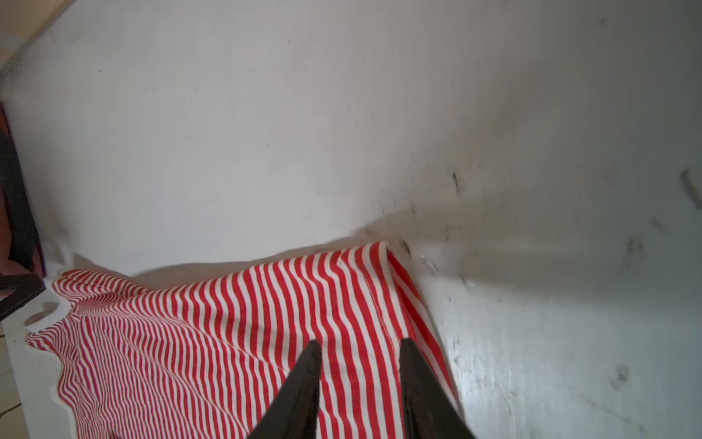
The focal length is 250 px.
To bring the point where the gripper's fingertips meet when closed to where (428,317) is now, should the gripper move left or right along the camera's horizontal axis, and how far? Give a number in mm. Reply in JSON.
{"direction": "right", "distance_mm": 37}

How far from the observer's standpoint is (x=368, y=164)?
0.126m

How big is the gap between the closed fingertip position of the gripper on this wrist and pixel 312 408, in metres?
0.022

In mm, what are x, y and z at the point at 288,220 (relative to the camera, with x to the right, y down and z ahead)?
(-40, 2, 150)

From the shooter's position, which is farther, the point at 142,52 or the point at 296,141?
the point at 142,52

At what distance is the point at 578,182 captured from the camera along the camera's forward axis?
3.69 inches

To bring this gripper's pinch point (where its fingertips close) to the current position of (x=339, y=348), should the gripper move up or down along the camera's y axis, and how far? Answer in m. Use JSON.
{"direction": "down", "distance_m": 0.020}

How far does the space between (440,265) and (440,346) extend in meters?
0.039

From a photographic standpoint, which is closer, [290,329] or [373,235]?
[373,235]

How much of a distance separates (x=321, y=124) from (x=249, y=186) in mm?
63

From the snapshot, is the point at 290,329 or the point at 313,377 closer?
the point at 313,377

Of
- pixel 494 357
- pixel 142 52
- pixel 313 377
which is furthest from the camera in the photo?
pixel 142 52

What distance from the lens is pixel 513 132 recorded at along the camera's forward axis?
100 mm

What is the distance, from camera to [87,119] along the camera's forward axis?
8.95 inches

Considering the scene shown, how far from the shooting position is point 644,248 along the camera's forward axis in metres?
0.089

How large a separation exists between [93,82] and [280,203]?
0.222m

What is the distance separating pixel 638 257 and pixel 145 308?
0.310m

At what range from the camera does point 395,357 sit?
0.413ft

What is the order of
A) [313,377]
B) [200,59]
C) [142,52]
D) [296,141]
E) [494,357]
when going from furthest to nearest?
[142,52] > [200,59] > [296,141] > [494,357] > [313,377]

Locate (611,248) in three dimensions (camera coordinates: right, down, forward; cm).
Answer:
(9.7, 1.1, 9.2)

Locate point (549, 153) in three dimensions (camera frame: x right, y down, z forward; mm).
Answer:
(77, -23, 96)

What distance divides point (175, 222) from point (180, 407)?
0.157m

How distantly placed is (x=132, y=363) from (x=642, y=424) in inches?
14.63

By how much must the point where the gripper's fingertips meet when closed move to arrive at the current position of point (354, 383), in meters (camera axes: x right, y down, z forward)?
(0.000, 0.039, 0.045)

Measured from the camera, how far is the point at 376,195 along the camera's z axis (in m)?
0.126

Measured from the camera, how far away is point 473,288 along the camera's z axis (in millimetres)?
113

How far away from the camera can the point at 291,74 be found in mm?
137
